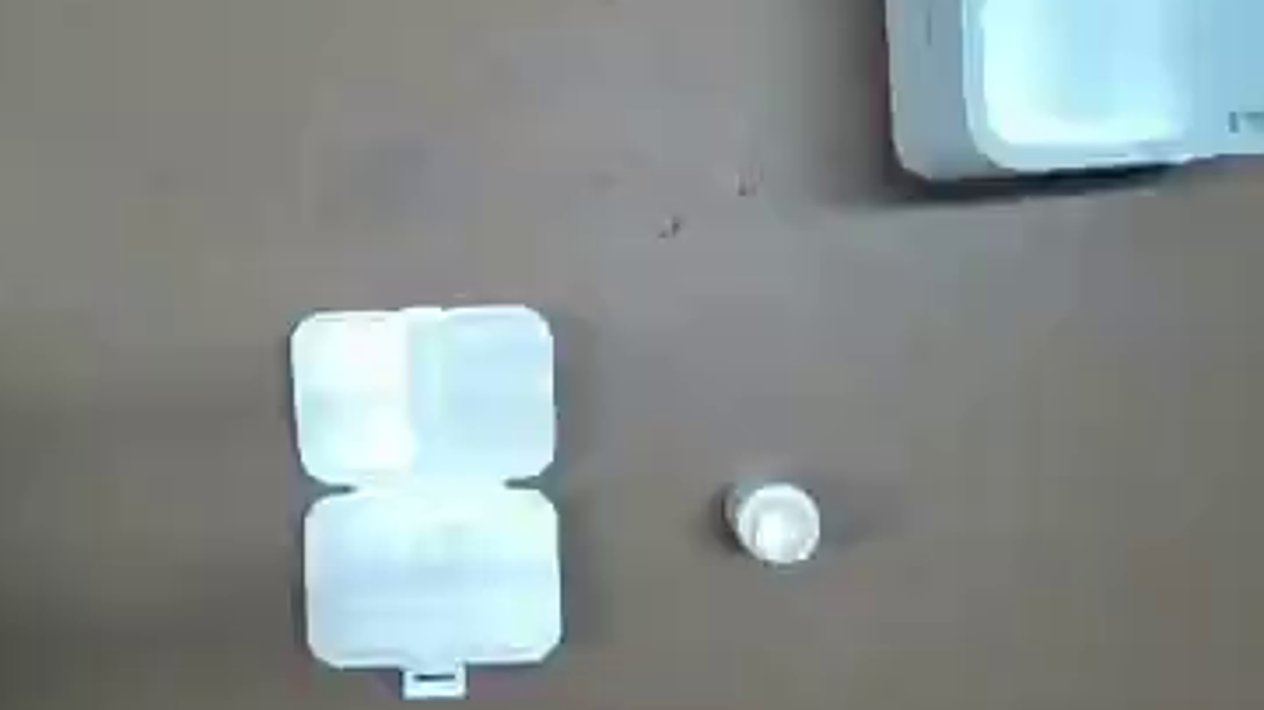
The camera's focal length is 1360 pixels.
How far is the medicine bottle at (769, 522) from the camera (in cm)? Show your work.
Physical size ≈ 4.1 cm
Opposite edges: (723, 522), (821, 522)
Size in the image = 821 − 723 = 98 px
Depth = focal length × physical size ÷ size in the image = 1360 × 4.1 ÷ 98 = 56.9 cm
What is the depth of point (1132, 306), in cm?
59.2
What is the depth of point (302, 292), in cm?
58.9
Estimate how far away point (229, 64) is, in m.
0.576
